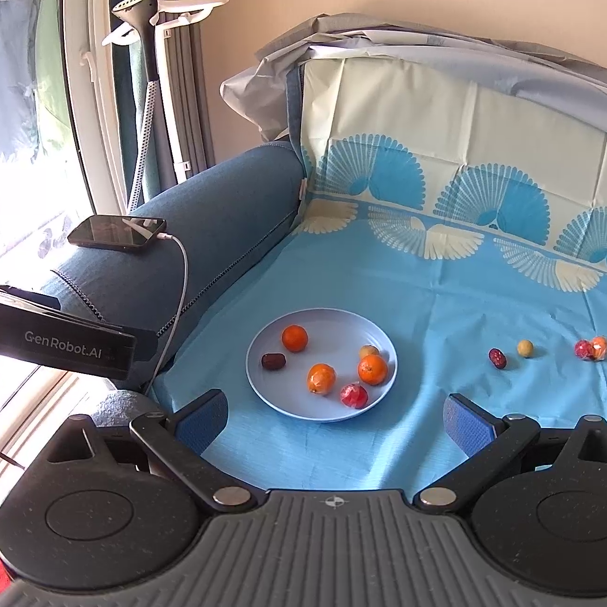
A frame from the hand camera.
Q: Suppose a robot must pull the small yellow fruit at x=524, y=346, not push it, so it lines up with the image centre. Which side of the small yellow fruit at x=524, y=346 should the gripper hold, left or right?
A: left
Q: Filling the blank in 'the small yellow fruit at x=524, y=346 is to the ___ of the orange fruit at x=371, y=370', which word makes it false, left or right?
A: left
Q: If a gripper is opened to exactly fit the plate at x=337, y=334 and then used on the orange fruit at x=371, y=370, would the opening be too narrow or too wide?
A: too wide
